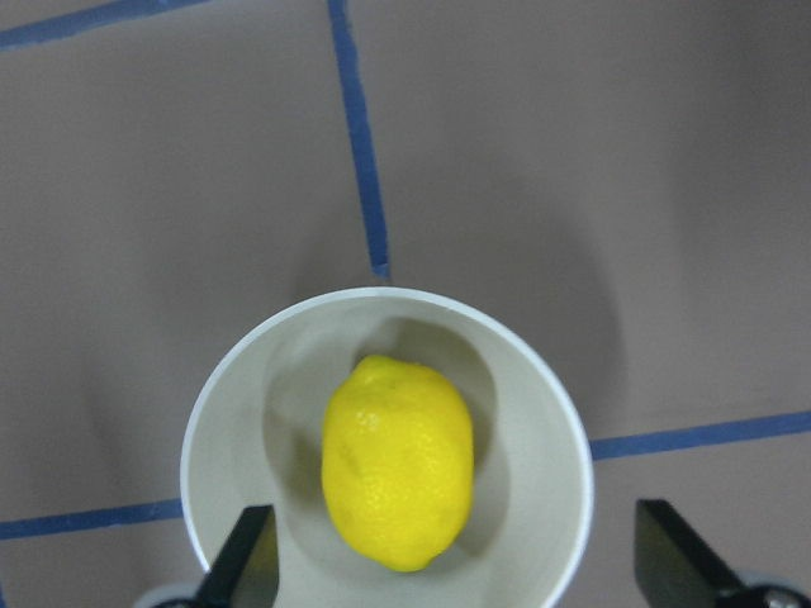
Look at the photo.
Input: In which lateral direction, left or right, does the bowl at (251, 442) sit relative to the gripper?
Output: left
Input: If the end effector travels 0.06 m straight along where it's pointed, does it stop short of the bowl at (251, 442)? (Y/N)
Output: Y
